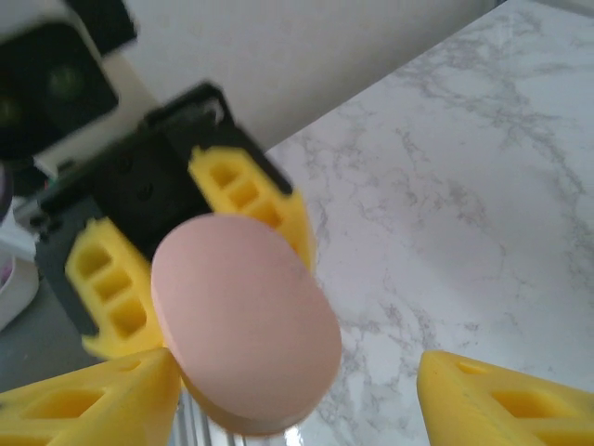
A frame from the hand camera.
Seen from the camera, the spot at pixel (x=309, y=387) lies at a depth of 8 cm.
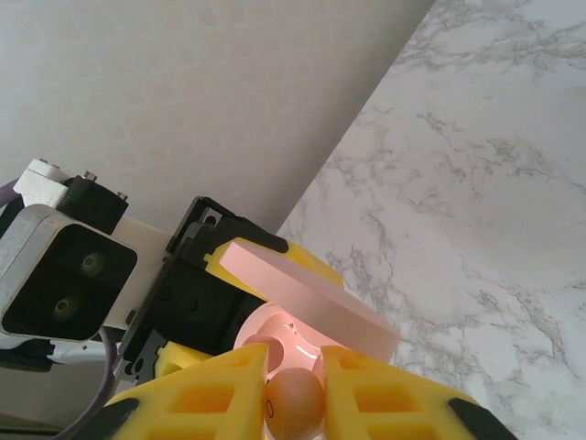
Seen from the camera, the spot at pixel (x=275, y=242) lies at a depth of 15 cm.
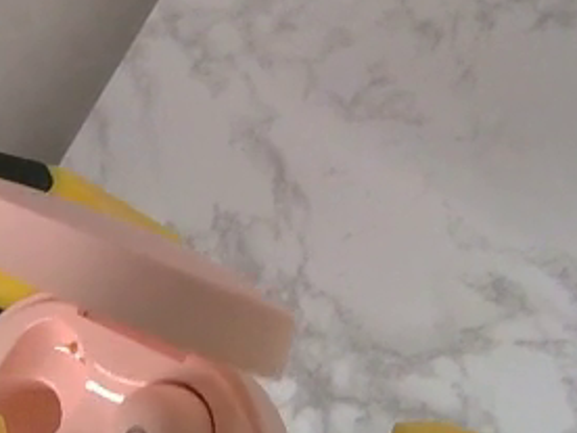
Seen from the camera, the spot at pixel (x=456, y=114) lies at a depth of 47 cm.
